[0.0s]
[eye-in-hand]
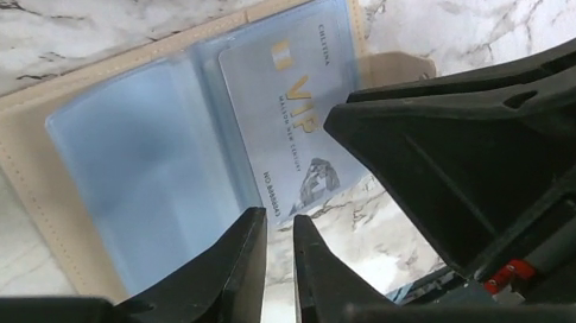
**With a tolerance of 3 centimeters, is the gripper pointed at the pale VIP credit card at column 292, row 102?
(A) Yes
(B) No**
(A) Yes

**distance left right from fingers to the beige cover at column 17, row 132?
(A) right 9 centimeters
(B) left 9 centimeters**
(B) left 9 centimeters

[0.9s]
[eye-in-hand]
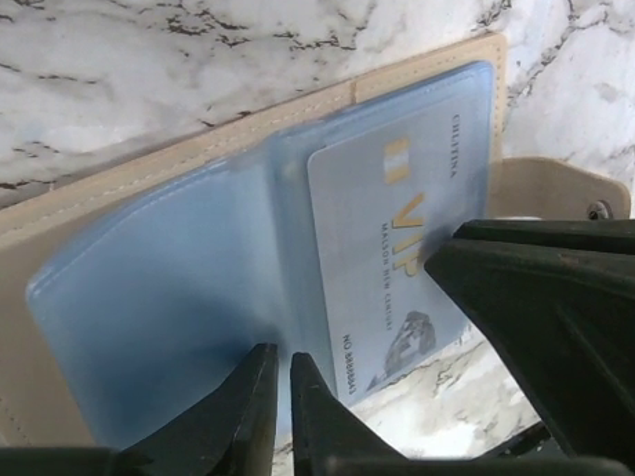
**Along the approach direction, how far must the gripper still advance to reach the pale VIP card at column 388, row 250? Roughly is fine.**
3 centimeters

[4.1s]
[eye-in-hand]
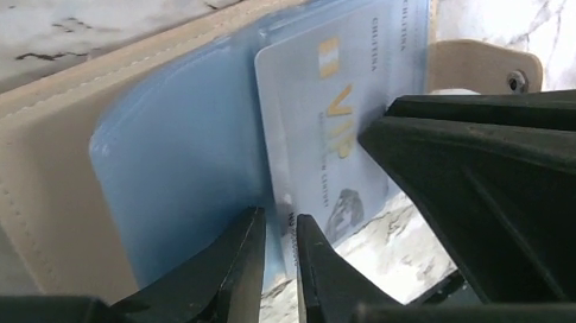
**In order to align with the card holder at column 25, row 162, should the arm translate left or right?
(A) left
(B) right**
(A) left

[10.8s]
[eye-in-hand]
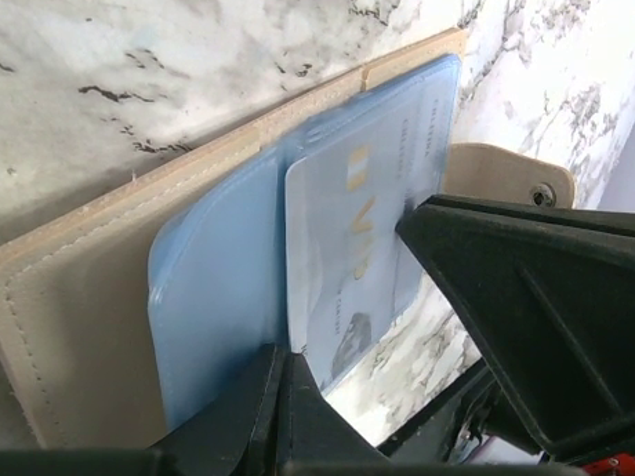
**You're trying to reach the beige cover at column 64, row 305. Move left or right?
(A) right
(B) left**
(B) left

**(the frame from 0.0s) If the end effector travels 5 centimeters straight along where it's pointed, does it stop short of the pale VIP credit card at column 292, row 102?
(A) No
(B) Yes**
(B) Yes

